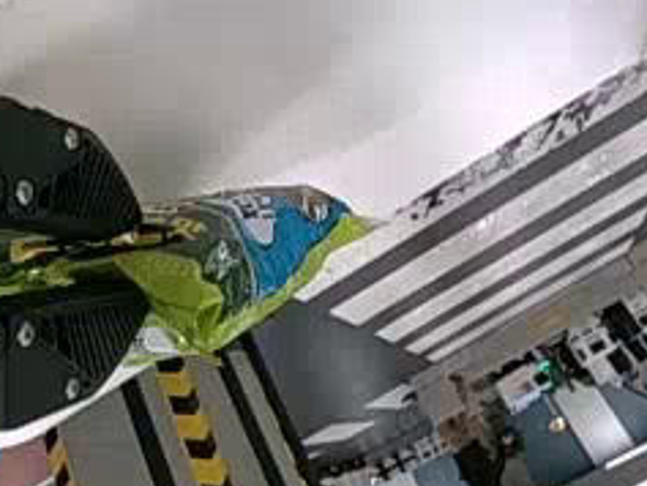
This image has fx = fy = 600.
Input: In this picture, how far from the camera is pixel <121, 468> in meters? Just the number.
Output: 2.36
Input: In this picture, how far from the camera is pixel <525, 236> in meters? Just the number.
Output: 3.63
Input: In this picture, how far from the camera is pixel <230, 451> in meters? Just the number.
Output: 2.44
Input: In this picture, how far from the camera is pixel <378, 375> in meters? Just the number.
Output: 5.30
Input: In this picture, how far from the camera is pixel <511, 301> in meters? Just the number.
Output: 5.24
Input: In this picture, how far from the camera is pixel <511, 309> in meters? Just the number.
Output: 5.49
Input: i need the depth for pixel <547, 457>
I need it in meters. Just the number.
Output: 12.00
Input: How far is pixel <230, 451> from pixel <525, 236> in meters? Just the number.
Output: 2.21
